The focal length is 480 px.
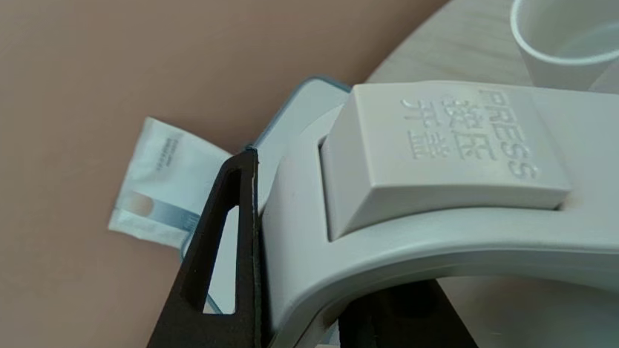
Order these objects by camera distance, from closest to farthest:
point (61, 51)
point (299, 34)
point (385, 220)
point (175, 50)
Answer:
point (385, 220) → point (61, 51) → point (175, 50) → point (299, 34)

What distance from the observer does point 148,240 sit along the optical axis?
0.424 m

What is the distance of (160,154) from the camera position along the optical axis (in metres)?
0.373

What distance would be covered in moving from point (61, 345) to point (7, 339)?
0.051 meters

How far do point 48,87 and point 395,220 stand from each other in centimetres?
30.7

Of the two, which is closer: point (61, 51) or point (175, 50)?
point (61, 51)

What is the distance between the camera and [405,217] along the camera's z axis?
0.260 feet

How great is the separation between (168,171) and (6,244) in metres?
0.137

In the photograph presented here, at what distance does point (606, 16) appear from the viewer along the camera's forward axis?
304 mm

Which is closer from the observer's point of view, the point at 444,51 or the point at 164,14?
the point at 164,14

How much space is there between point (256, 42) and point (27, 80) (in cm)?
17.3

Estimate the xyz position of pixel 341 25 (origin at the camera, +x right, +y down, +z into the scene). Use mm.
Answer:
(26, -129, 429)

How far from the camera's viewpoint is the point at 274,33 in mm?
393

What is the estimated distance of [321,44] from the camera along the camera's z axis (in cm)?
42.7

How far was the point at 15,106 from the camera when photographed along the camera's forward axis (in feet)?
0.998

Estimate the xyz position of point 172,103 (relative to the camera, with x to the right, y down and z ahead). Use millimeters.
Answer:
(-108, -55, 371)

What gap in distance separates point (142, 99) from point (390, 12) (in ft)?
0.785

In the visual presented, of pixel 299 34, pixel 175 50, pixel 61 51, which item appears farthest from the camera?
pixel 299 34

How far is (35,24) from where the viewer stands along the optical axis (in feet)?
0.943

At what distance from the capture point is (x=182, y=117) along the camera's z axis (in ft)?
1.252

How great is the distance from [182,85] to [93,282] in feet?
0.648

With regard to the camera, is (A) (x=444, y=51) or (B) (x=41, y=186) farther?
(A) (x=444, y=51)

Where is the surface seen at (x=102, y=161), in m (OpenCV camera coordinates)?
(-0.161, -0.010, 0.360)
